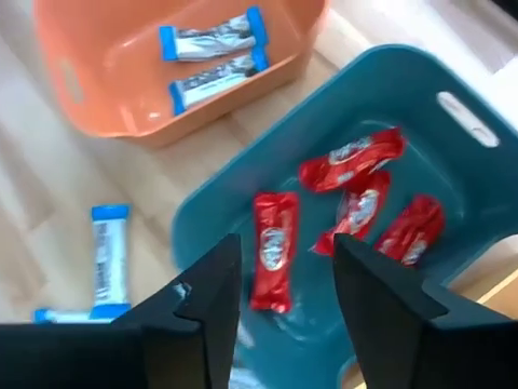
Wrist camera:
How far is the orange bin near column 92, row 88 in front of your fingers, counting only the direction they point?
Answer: Looks like 21.0 cm.
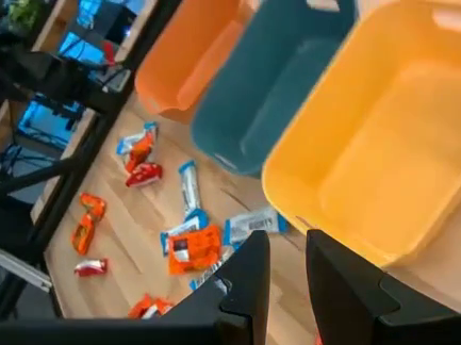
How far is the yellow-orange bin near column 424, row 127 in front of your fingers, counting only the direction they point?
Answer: Looks like 21.2 cm.
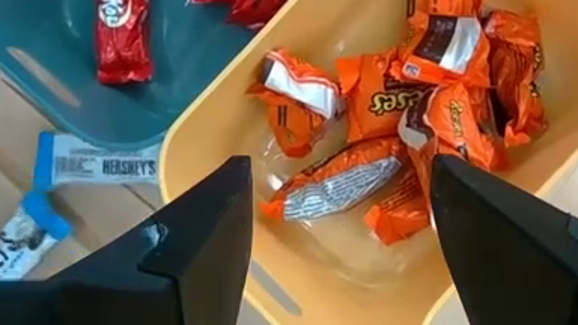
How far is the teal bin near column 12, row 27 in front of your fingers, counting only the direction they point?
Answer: Looks like 15.1 cm.
